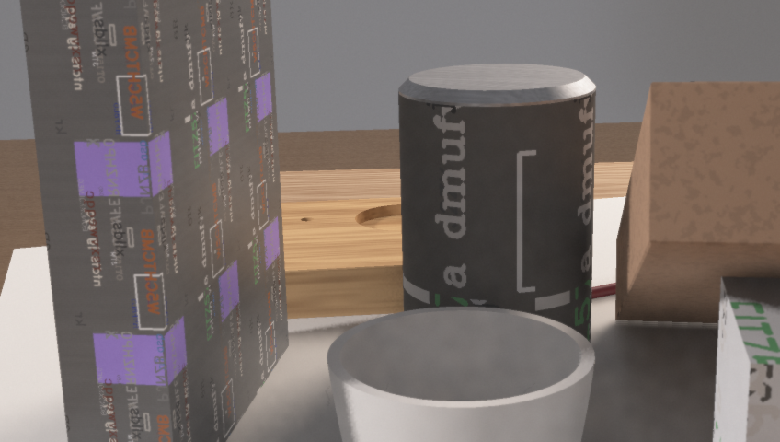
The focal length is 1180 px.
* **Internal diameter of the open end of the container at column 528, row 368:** 7.7 centimeters
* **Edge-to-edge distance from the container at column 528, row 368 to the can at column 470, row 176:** 1.4 centimeters
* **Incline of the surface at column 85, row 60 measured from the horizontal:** 90°
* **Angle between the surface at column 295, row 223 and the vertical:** 90°
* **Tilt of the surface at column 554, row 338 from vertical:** 6°
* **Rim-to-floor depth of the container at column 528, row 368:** 3.2 centimeters
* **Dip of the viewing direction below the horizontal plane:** 16°
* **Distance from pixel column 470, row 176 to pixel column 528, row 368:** 7.0 centimeters
